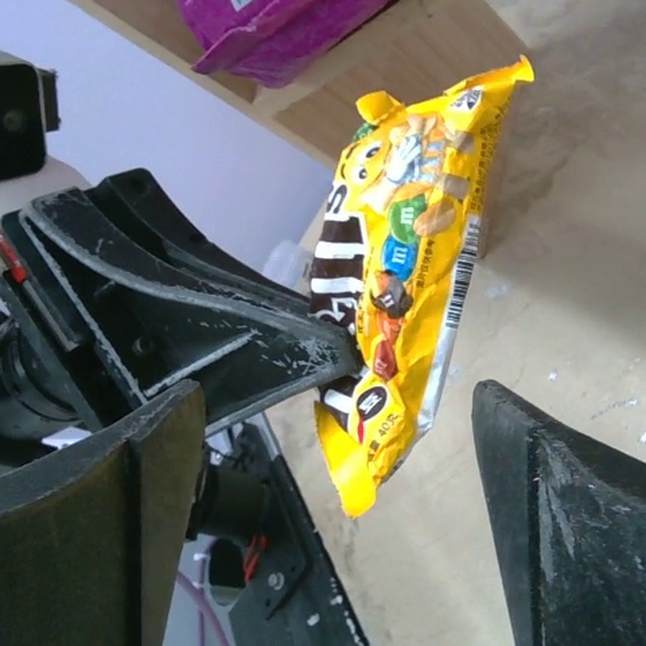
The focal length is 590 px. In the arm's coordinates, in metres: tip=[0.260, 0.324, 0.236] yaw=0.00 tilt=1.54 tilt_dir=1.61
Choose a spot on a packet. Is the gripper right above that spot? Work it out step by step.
Packet: at (395, 252)
Spot straight below the gripper: (401, 418)
Gap right in the image ≈ 0.021 m
Gap up in the image ≈ 0.034 m
Image right, in the arm's axes = (cos(yaw), sin(yaw)) = (cos(0.00), sin(0.00)) = (1.000, 0.000)
Image up, in the arm's axes = (-sin(yaw), cos(yaw)) = (0.000, 1.000)
Move = gap right × image right + gap up × image up = 0.021 × (1.000, 0.000) + 0.034 × (0.000, 1.000) = (0.021, 0.034) m
Goal = tip + move = (0.260, 0.324) + (0.021, 0.034) = (0.281, 0.358) m
Length of the move = √(0.021² + 0.034²) = 0.040 m
Lined up (within 0.02 m)? 0.040 ≥ 0.02, so no
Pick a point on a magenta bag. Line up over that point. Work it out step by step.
Magenta bag: at (264, 37)
Spot straight below the gripper: (401, 418)
Gap right in the image ≈ -0.015 m
Gap up in the image ≈ 0.164 m
Image right, in the arm's axes = (cos(yaw), sin(yaw)) = (cos(0.00), sin(0.00)) = (1.000, 0.000)
Image up, in the arm's axes = (-sin(yaw), cos(yaw)) = (0.000, 1.000)
Move = gap right × image right + gap up × image up = -0.015 × (1.000, 0.000) + 0.164 × (0.000, 1.000) = (-0.015, 0.164) m
Goal = tip + move = (0.260, 0.324) + (-0.015, 0.164) = (0.245, 0.488) m
Length of the move = √((-0.015)² + 0.164²) = 0.165 m
Lined up before moving (within 0.02 m)? 0.165 ≥ 0.02, so no
